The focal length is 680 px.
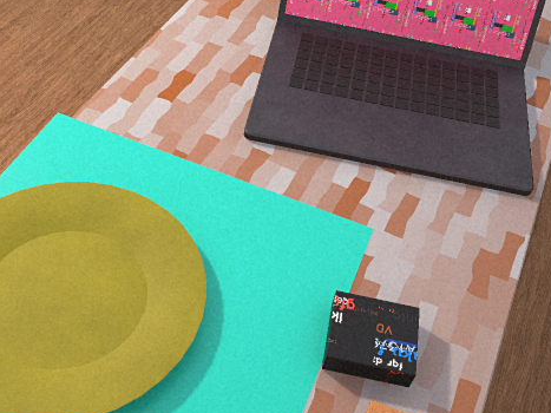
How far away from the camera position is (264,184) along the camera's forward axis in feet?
2.467

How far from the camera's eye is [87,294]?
63.7 centimetres

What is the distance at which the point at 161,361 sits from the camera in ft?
1.935

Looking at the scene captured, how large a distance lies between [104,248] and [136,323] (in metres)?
0.092

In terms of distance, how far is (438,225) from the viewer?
0.740 meters

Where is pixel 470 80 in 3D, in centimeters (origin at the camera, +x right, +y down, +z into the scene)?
(25.3, -16.3, 88.7)

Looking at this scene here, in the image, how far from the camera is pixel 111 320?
0.622m

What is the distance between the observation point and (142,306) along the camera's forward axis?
0.634 meters

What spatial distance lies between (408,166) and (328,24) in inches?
10.22

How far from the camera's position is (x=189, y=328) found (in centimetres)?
61.2

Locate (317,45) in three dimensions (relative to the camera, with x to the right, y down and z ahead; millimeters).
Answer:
(56, -211, 899)

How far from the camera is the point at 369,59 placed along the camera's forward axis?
2.930 feet

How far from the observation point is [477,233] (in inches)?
29.10

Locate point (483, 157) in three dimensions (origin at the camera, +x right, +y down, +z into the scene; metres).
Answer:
(0.243, -0.057, 0.798)

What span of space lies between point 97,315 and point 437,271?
1.114ft

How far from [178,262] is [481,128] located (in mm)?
413
